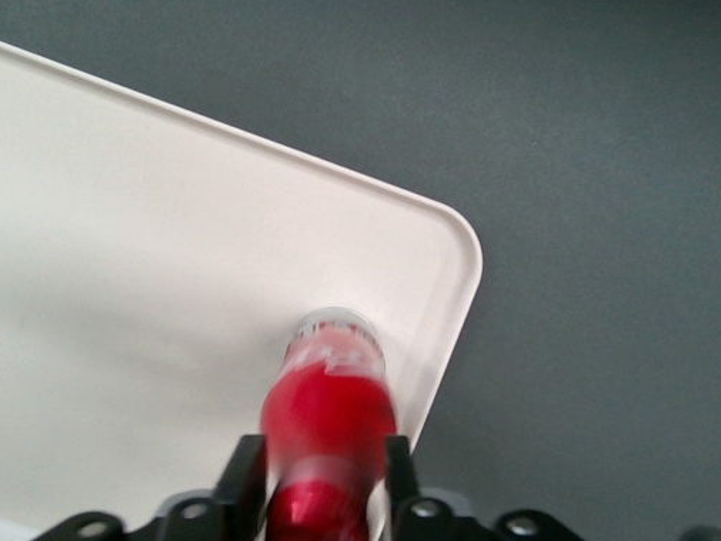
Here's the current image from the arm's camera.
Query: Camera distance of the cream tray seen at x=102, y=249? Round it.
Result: roughly 29 centimeters
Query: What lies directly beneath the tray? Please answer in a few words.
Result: A dark grey surface
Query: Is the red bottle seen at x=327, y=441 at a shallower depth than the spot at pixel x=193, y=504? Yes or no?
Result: no
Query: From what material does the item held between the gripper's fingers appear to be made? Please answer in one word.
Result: Plastic
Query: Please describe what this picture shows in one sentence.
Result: A black gripper holds a red bottle with a pale cap over the corner of an off-white tray, which rests on a dark grey surface.
